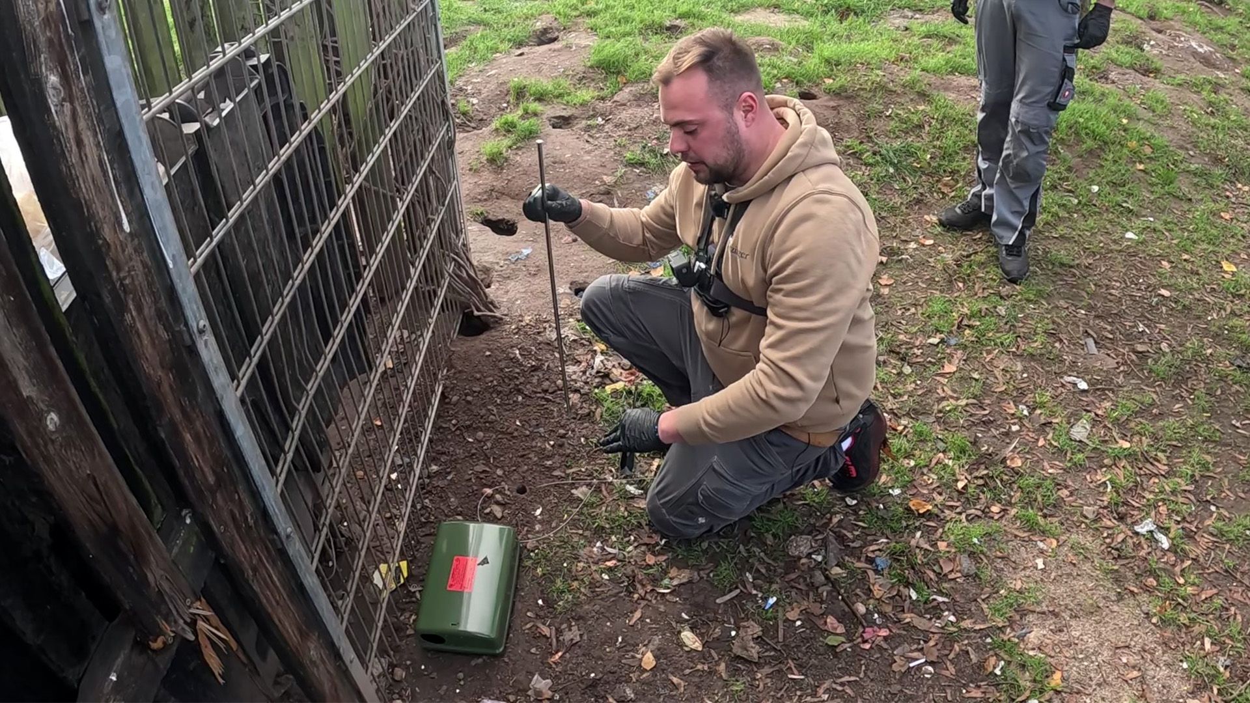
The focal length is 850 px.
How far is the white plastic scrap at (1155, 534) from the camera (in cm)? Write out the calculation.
Endpoints: (1134, 525), (1169, 548)
Real size ≈ 16.9 cm
Size in pixels = sqrt((1169 - 1134)^2 + (548 - 525)^2) = 42 px
Distance from the camera = focal length * real size / size in pixels = 850 * 16.9 / 42 = 342.0 cm
